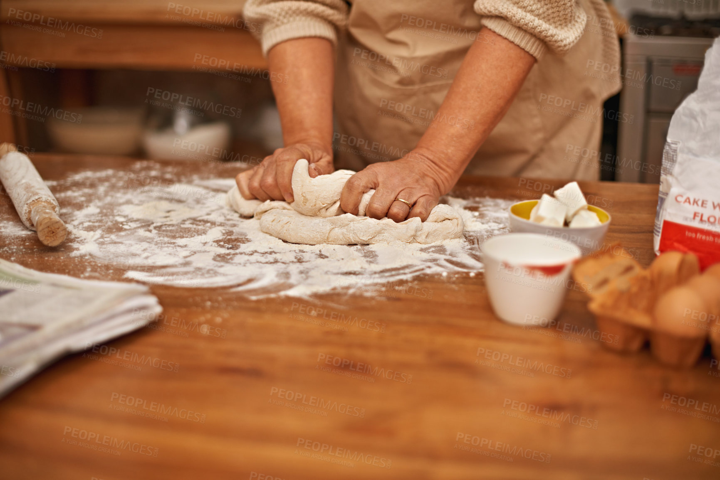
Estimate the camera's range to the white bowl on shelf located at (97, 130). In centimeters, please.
about 199.9 centimeters
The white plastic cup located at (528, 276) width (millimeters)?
about 89 millimeters
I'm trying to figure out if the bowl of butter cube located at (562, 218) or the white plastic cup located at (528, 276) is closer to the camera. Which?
the white plastic cup
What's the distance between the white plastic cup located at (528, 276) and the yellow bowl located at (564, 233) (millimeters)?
about 122 millimeters
